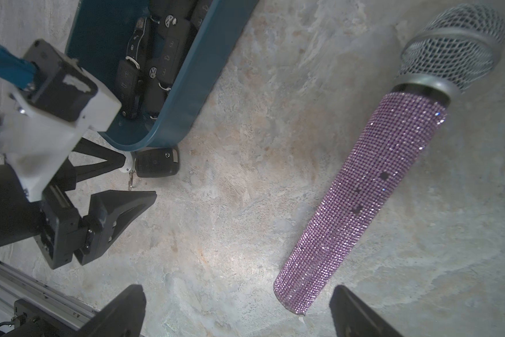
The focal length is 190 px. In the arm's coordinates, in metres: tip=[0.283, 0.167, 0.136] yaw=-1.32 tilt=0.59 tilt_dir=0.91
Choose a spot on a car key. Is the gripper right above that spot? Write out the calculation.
Car key: at (156, 163)
Where the gripper would land: (281, 229)
Error right in the image ≈ -0.156 m
Error up in the image ≈ 0.069 m
Image right, in the arm's axes = (cos(yaw), sin(yaw)) = (cos(-1.32), sin(-1.32)) = (0.248, -0.969)
Image up, in the arm's axes = (-sin(yaw), cos(yaw)) = (0.969, 0.248)
Move = error right × image right + error up × image up = -0.156 × (0.248, -0.969) + 0.069 × (0.969, 0.248) = (0.028, 0.168) m
Goal = tip + move = (0.283, 0.167) + (0.028, 0.168) = (0.311, 0.335) m
Length of the move = √(0.028² + 0.168²) = 0.170 m
Lined up (within 0.02 m)? 0.170 ≥ 0.02, so no
